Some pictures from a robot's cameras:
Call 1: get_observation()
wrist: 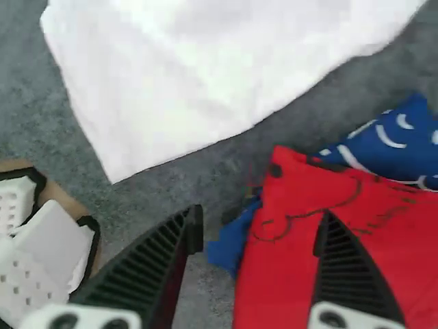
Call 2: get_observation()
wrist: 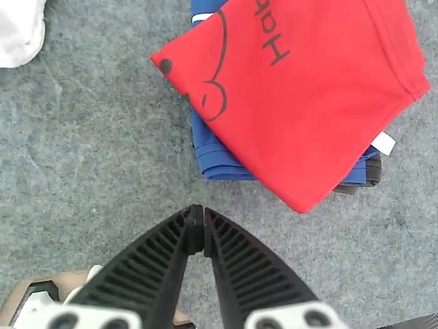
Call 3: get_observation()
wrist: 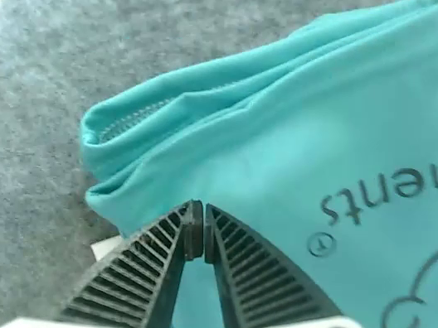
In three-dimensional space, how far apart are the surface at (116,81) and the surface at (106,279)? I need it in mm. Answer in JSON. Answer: {"estimate_mm": 90}
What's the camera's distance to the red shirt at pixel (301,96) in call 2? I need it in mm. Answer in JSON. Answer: {"estimate_mm": 220}
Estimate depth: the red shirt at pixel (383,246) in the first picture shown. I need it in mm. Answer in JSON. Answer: {"estimate_mm": 209}
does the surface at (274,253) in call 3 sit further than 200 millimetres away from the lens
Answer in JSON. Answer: {"estimate": false}
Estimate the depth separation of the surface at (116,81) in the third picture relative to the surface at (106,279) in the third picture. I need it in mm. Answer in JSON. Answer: {"estimate_mm": 62}
